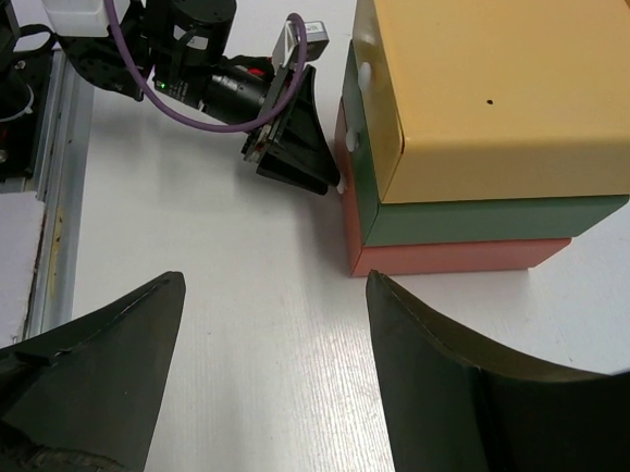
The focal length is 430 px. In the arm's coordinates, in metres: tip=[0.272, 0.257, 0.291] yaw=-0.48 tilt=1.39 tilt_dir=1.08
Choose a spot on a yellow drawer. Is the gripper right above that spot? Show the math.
Yellow drawer: pixel (502, 92)
Going straight down, the gripper lands at: (268, 399)
Offset right in the image ≈ 0.143 m
Offset up in the image ≈ 0.156 m
Image right, in the arm's axes = (cos(yaw), sin(yaw)) = (cos(-0.48), sin(-0.48)) = (0.887, -0.462)
Image up, in the arm's axes = (-sin(yaw), cos(yaw)) = (0.462, 0.887)
Move = offset right * image right + offset up * image up = 0.143 * (0.887, -0.462) + 0.156 * (0.462, 0.887) = (0.199, 0.072) m
New position = tip + move = (0.272, 0.257) + (0.199, 0.072) = (0.471, 0.329) m
Distance to move = sqrt(0.199^2 + 0.072^2) = 0.212 m
Lined up (within 0.02 m)? 0.212 >= 0.02, so no
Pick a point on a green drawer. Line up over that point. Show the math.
Green drawer: pixel (518, 219)
Going straight down, the gripper lands at: (268, 399)
Offset right in the image ≈ 0.196 m
Offset up in the image ≈ 0.120 m
Image right, in the arm's axes = (cos(yaw), sin(yaw)) = (cos(-0.48), sin(-0.48)) = (0.887, -0.462)
Image up, in the arm's axes = (-sin(yaw), cos(yaw)) = (0.462, 0.887)
Move = offset right * image right + offset up * image up = 0.196 * (0.887, -0.462) + 0.120 * (0.462, 0.887) = (0.229, 0.016) m
New position = tip + move = (0.272, 0.257) + (0.229, 0.016) = (0.501, 0.273) m
Distance to move = sqrt(0.229^2 + 0.016^2) = 0.230 m
Lined up to begin with (within 0.02 m)? 0.230 >= 0.02, so no
